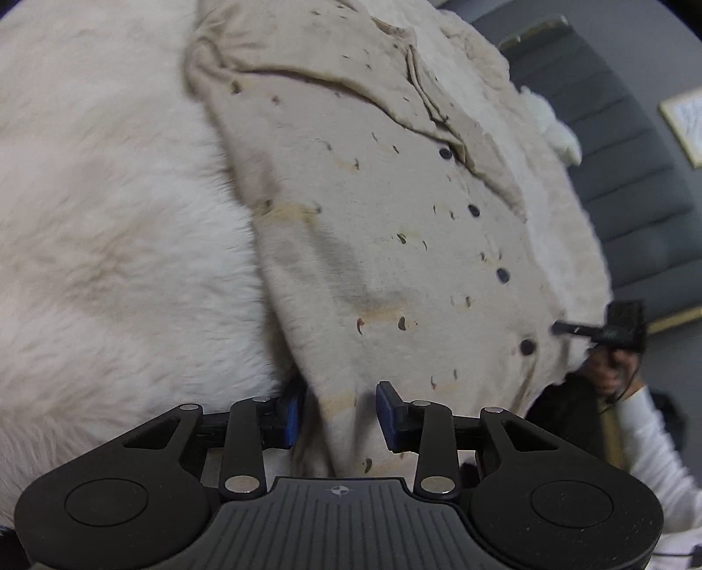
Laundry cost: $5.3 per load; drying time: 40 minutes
How much distance separates the camera from the cream button-up shirt at column 373, row 228? No need to be exact. Write numbers in words. Nineteen centimetres.
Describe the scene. A cream button-up shirt with small dark marks lies on a fluffy, pale surface, with a black two-fingered gripper reaching towards it. On the right, a hand and a white sleeve are visible beside another black device. A grey padded panel is in the background.
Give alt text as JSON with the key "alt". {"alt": "A black gripper over a cream button-up shirt lying on a fluffy pale surface"}
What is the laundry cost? $5.3 per load
Is the spot at column 295, row 194 at a shallower depth than the spot at column 509, row 118? Return a boolean. True
distance from camera to the spot at column 360, row 52? No need to be exact. Write numbers in words. Twenty-four centimetres.
Find the distance between the spot at column 179, row 85 and the camera. No need to be exact. Write numbers in words. Fourteen centimetres.
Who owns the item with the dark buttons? The photo doesn't show who owns it, so I can't tell.
